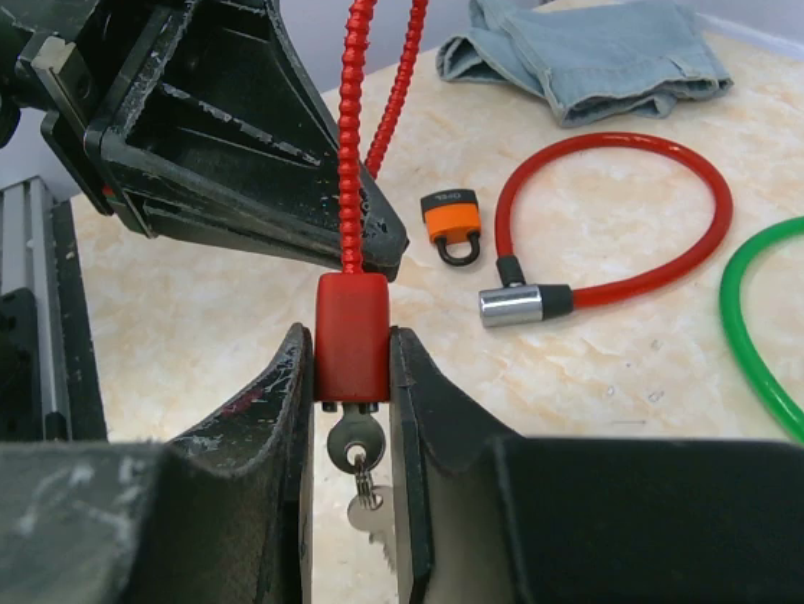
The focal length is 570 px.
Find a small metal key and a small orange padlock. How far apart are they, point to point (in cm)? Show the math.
Small metal key: at (375, 521), depth ≈ 14.4 cm
Small orange padlock: at (450, 211), depth ≈ 44.9 cm
Offset in the image plane ≈ 12.2 cm
Depth offset = 44.9 - 14.4 = 30.5 cm
Straight-line distance = sqrt(offset in the image plane^2 + depth offset^2) = sqrt(12.2^2 + 30.5^2) = 32.8 cm
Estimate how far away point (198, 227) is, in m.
0.168
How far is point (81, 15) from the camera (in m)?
0.137
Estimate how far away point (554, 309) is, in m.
0.370
